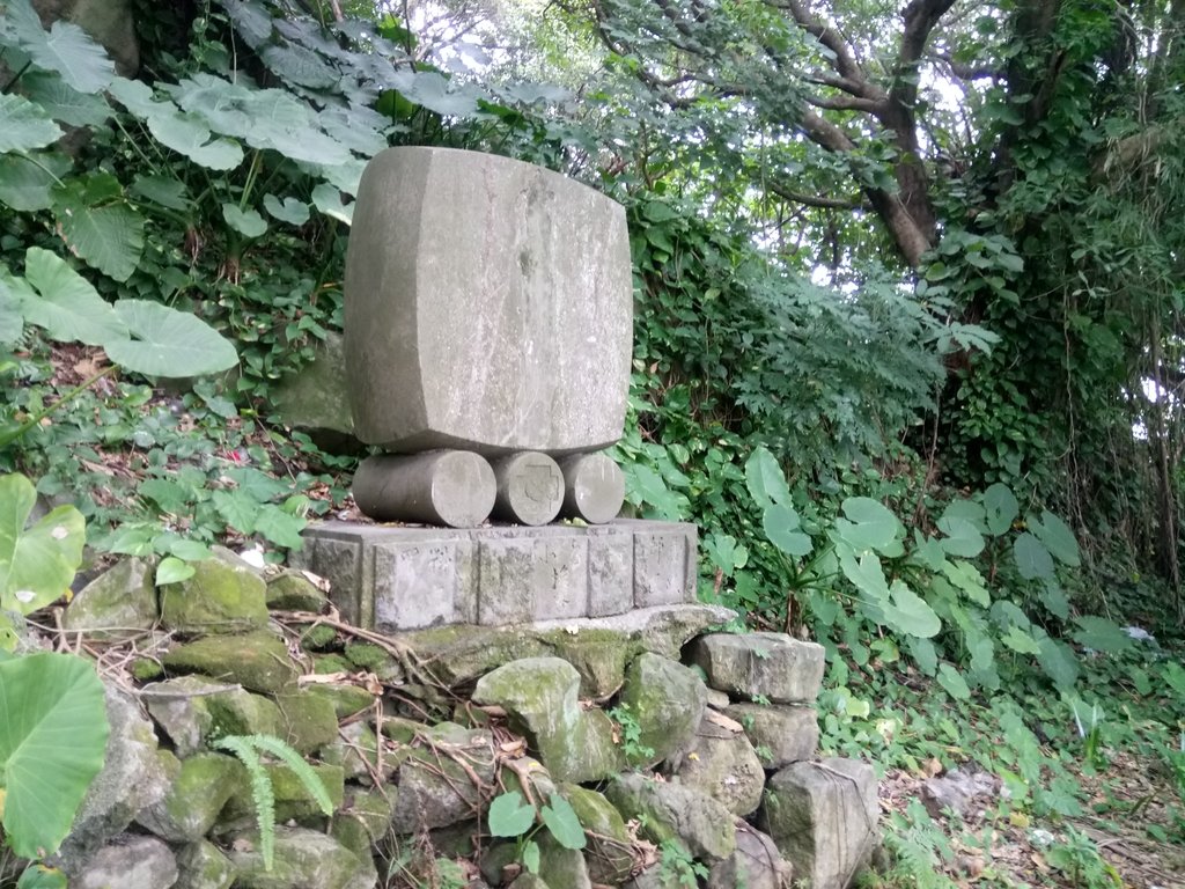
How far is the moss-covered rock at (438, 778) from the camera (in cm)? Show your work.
Opposite edges: (442, 722), (442, 828)
Physical size ≈ 27.4 cm
Size in pixels = 828 - 722 = 106 px
Focal length ≈ 910 px
Distance from the camera = focal length * physical size / size in pixels = 910 * 27.4 / 106 = 235.2 cm
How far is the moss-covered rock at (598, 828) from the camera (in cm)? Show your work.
Opposite edges: (582, 786), (615, 885)
Physical size ≈ 28.7 cm
Size in pixels = sqrt((615 - 582)^2 + (885 - 786)^2) = 104 px
Distance from the camera = focal length * physical size / size in pixels = 910 * 28.7 / 104 = 251.1 cm
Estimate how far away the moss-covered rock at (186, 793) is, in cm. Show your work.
Opposite edges: (225, 755), (160, 838)
Physical size ≈ 21.3 cm
Size in pixels = sqrt((225 - 160)^2 + (838 - 755)^2) = 105 px
Distance from the camera = focal length * physical size / size in pixels = 910 * 21.3 / 105 = 184.6 cm
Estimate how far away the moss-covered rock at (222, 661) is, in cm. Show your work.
Opposite edges: (170, 647), (295, 680)
Physical size ≈ 30.6 cm
Size in pixels = sqrt((295 - 170)^2 + (680 - 647)^2) = 129 px
Distance from the camera = focal length * physical size / size in pixels = 910 * 30.6 / 129 = 215.9 cm
